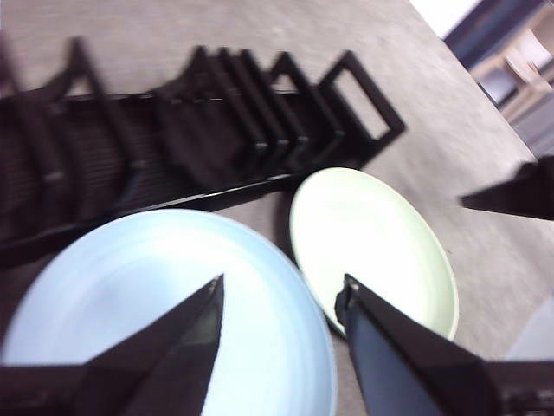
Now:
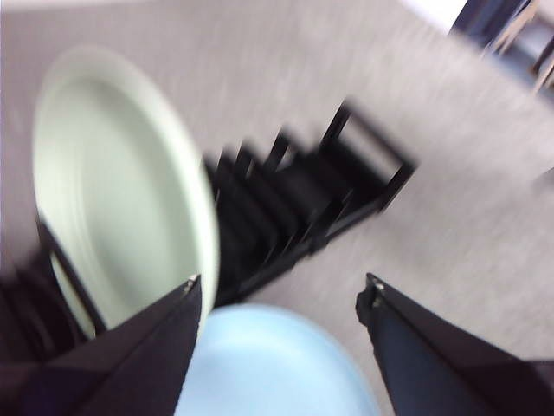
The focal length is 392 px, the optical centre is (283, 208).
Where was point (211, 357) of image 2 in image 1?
[165, 257]
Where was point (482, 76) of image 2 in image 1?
[462, 86]
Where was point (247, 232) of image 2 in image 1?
[233, 133]
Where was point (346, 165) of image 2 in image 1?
[335, 114]
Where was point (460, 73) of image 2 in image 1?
[444, 76]
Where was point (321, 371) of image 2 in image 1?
[279, 298]
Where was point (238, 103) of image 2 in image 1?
[234, 26]
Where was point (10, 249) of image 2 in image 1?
out of view
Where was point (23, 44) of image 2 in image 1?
out of view
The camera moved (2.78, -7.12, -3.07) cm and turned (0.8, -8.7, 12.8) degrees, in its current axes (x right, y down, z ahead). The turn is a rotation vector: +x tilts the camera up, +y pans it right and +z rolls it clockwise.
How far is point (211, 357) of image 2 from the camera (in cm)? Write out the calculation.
In image 1: (165, 257)
Lens distortion: small
Without the rotation = (165, 257) rotated by (-0.8, 8.7, -12.8) degrees = (241, 279)
Shift in y = 279 − 357 = -78 px
Pixels from centre = 279 − 208 = 71 px
Depth = (focal length × move down − pixels from centre × move ahead) / shift = (392 × (-7.12) − 71 × (-3.07)) / (-78) = (-2791.04 − (-217.97)) / (-78) = -2573.07 / (-78) = 33.0 cm
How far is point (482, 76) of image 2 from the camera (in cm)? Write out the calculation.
In image 1: (462, 86)
Lens distortion: small
Without the rotation = (462, 86) rotated by (-0.8, 8.7, -12.8) degrees = (504, 36)
Shift in y = 36 − 76 = -40 px
Pixels from centre = 36 − 208 = -172 px
Depth = (focal length × move down − pixels from centre × move ahead) / shift = (392 × (-7.12) − (-172) × (-3.07)) / (-40) = (-2791.04 − 528.04) / (-40) = -3319.08 / (-40) = 83.0 cm
